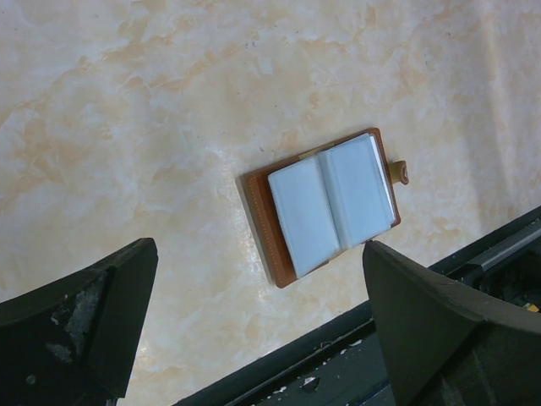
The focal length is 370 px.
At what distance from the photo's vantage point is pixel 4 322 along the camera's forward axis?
0.212 ft

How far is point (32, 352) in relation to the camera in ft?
0.223

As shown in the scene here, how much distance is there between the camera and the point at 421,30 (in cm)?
40.0

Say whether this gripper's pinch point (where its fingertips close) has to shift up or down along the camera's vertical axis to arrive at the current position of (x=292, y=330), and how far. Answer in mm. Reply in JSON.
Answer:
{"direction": "down", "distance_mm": 98}

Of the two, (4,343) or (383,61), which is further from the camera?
(383,61)

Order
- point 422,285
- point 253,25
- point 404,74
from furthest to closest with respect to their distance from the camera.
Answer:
point 404,74, point 253,25, point 422,285

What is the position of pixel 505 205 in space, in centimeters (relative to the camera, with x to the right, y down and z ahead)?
(30.6, 0.3, 48.5)

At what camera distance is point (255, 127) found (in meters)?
0.312

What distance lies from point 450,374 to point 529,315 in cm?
2.1

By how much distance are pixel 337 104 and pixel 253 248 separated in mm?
159

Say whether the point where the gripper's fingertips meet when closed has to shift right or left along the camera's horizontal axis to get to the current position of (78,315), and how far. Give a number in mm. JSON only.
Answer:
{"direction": "left", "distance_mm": 40}

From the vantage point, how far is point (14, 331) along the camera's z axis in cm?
6.3

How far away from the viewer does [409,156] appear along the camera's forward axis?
39.9 cm

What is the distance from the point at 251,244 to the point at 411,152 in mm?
209

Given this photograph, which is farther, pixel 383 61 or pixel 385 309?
pixel 383 61

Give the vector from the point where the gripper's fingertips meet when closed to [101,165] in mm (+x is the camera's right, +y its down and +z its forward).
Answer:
(-116, -46, 107)

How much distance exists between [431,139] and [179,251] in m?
0.303

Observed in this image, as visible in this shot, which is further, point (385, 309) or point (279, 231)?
point (279, 231)

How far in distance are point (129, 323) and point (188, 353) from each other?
0.634ft

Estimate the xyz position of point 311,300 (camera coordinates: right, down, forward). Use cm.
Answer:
(3.8, 9.2, 34.7)

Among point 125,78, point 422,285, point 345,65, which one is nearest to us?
point 422,285

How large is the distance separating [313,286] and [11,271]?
9.54 inches

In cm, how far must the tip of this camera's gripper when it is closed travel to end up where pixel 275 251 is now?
16.5

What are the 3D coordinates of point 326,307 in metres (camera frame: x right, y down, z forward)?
(0.054, 0.101, 0.356)

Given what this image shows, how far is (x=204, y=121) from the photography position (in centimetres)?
29.1

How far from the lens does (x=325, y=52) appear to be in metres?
0.342

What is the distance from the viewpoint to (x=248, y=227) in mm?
313
